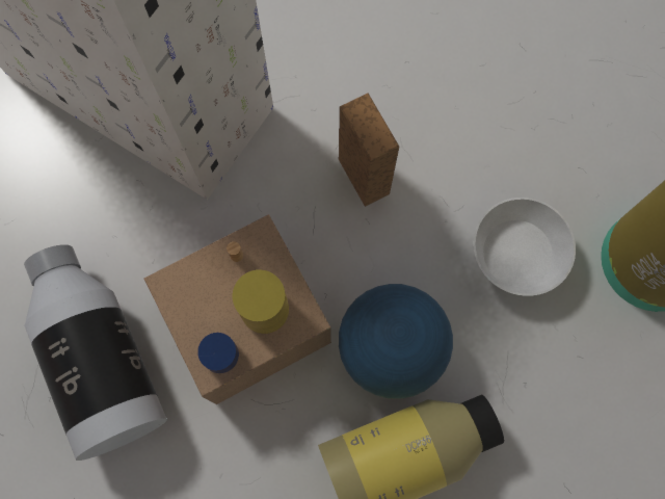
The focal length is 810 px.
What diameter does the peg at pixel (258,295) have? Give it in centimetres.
2.7
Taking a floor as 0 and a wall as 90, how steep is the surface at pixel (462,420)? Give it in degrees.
35
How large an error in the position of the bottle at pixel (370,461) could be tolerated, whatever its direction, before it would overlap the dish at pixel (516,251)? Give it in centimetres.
6.4
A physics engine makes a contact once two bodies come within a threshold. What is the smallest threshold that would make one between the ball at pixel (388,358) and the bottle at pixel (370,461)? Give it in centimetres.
0.5
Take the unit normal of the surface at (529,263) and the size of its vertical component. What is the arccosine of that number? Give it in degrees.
0
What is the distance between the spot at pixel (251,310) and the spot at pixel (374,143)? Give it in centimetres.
11.7
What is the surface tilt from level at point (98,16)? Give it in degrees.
90
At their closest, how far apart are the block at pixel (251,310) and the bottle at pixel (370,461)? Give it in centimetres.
5.1
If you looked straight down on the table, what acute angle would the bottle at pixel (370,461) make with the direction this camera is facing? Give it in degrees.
68
